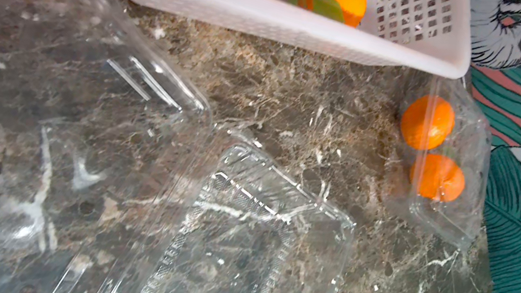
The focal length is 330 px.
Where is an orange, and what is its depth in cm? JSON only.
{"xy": [424, 137], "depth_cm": 37.9}
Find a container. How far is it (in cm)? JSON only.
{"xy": [45, 203], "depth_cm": 19.9}
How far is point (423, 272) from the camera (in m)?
0.448
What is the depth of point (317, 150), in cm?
34.0
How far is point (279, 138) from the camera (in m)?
0.310
